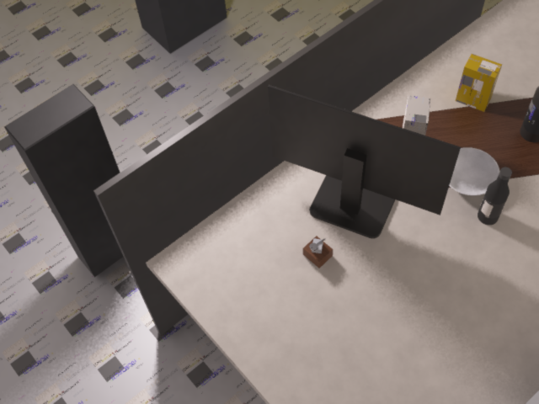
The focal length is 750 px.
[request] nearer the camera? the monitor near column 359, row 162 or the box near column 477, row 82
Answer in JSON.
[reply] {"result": "monitor"}
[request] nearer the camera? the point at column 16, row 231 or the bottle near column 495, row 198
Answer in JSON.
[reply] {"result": "bottle near column 495, row 198"}
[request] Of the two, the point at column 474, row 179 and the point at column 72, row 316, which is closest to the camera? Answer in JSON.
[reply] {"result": "point at column 474, row 179"}
